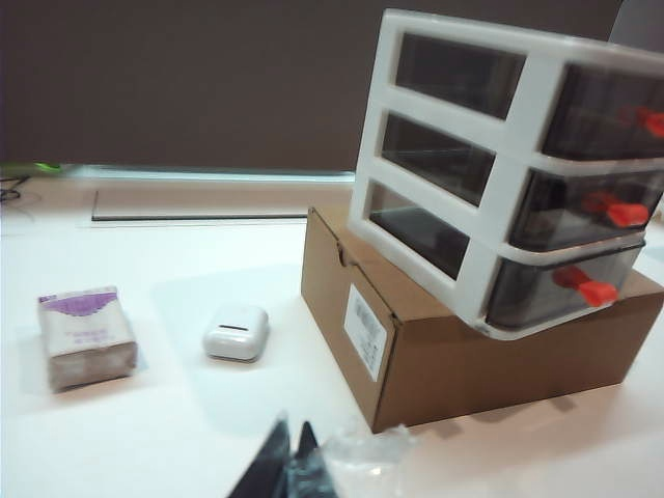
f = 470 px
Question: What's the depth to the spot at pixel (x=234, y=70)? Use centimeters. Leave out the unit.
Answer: 60.2

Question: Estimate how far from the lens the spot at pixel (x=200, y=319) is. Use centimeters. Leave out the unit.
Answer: 39.7

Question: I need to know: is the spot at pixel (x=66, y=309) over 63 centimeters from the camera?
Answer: no

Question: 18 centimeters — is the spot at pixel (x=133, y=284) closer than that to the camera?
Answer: no

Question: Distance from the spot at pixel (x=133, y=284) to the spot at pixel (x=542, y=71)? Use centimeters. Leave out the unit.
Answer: 36.7

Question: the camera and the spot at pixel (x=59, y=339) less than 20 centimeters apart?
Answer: no

